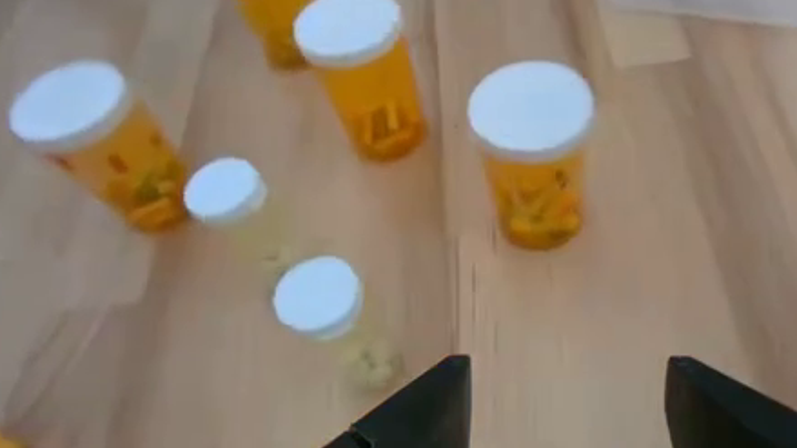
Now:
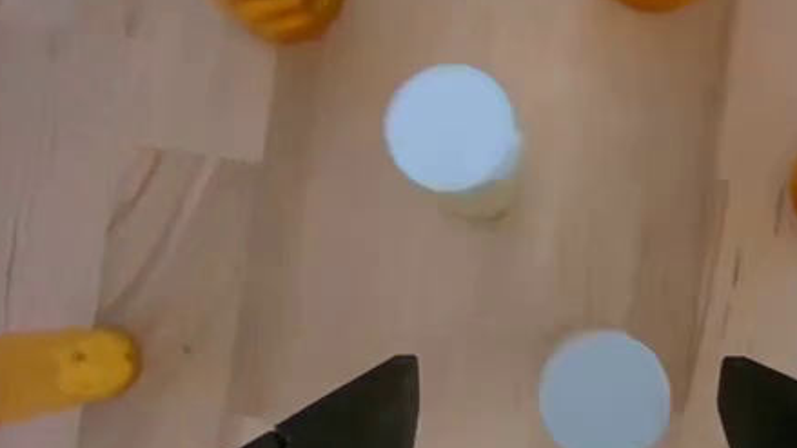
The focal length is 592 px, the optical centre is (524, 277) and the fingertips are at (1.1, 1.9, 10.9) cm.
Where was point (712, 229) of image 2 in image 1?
[452, 263]
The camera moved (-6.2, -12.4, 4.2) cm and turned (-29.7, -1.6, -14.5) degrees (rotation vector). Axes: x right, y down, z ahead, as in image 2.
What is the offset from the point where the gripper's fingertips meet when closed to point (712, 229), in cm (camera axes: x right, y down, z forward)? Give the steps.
In image 1: (452, 263)
Lens distortion: small
Corrected for the turn = (452, 263) rotated by (29.7, 1.6, 14.5) degrees = (509, -95)
Parallax in y = -95 - 229 = -324 px
Pixels from centre = -95 - 277 = -372 px
Depth = (focal length * move down - pixels from centre * move ahead) / parallax = (592 * (-12.4) - (-372) * 4.2) / (-324) = (-7340.8 - (-1562.4)) / (-324) = -5778.4 / (-324) = 17.8 cm
Right of the camera = (x - centre x) * depth / focal length = (712 - 524) * 17.8 / 592 = 5.7 cm
Down from the camera = (y - centre y) * depth / focal length = (229 - 277) * 17.8 / 592 = -1.4 cm
From the fingertips = (right, down, depth) - fingertips = (5.7, -1.4, 17.8) - (1.1, 1.9, 10.9) = (4.6, -3.3, 6.9) cm
Between the fingers? no
